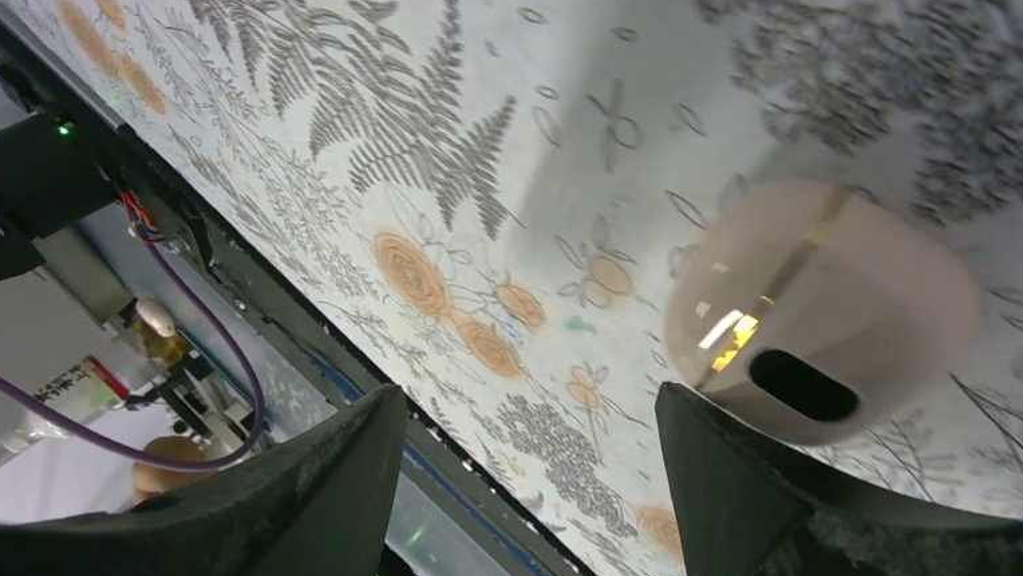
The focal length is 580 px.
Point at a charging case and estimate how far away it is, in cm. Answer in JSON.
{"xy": [822, 310], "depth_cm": 9.0}
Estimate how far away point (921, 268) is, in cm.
8.7
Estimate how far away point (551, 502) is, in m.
0.288
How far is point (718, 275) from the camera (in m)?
0.103
